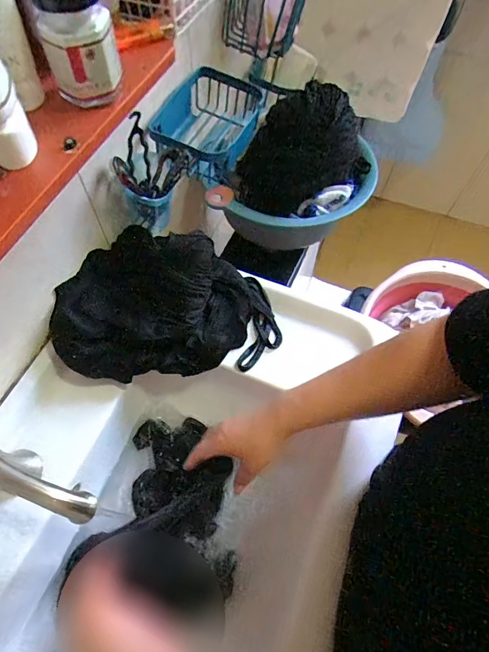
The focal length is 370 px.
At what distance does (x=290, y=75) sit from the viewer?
0.93 metres

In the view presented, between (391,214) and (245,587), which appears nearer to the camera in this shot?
(245,587)

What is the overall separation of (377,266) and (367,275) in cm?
6.8

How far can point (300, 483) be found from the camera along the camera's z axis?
470 mm

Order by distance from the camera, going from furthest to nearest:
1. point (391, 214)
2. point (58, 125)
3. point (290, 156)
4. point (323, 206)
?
1. point (391, 214)
2. point (290, 156)
3. point (323, 206)
4. point (58, 125)

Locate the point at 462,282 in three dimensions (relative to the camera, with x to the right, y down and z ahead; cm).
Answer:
(49.7, -9.0, 93.0)

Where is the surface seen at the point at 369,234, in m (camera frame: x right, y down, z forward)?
(0.567, -0.405, 1.853)

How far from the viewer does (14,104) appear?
0.27 metres

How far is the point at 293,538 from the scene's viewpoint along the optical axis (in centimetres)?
44.4

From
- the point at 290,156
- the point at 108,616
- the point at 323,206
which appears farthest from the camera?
the point at 290,156

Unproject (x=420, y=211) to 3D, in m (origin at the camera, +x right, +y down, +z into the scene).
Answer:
(0.752, -0.476, 1.764)

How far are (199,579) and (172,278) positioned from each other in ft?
1.39

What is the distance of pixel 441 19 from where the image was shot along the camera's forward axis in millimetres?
921

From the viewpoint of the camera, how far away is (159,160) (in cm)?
56.6

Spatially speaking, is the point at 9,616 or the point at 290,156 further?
the point at 290,156

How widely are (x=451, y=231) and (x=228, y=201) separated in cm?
154.4

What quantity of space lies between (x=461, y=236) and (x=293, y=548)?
5.958 ft

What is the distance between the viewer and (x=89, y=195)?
1.637 feet

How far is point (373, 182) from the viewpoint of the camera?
0.70 meters

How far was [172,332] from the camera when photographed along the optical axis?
0.51m

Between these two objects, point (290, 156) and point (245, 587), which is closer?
point (245, 587)

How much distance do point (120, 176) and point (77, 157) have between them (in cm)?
22.5

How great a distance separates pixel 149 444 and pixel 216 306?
0.23m
